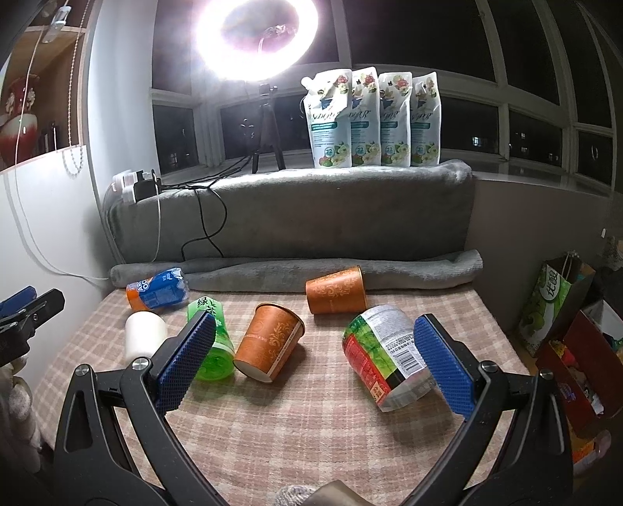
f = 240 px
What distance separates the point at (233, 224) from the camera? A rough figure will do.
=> The camera is 0.42 m from the point at (233, 224).
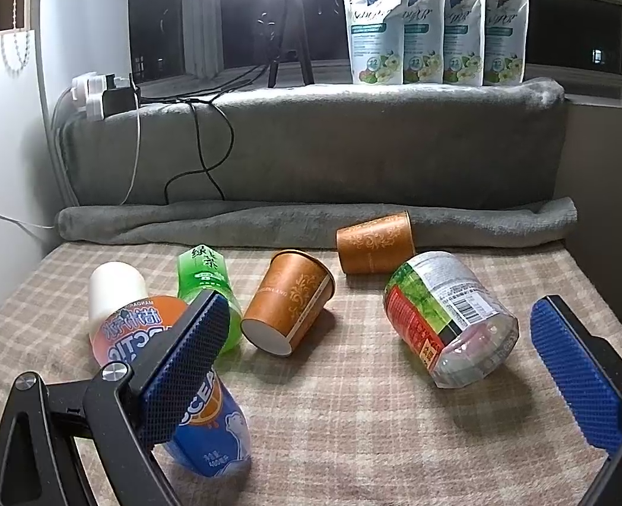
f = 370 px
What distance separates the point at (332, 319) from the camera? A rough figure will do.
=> The camera is 0.37 m from the point at (332, 319).
